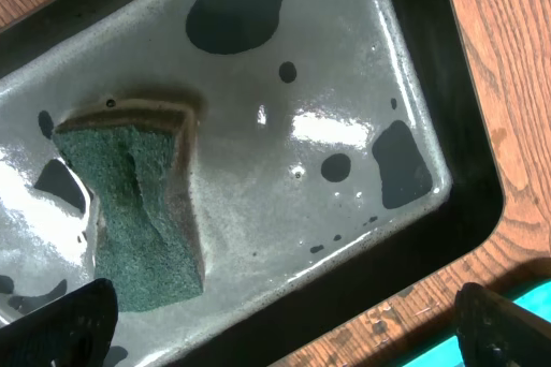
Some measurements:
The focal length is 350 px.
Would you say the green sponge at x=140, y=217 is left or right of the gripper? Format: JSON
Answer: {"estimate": "left"}
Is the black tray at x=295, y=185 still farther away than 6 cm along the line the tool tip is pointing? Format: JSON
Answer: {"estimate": true}
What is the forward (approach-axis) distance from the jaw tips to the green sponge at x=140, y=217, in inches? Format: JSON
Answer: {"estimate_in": 2.1}
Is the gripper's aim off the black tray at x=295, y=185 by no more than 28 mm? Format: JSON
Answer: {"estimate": true}
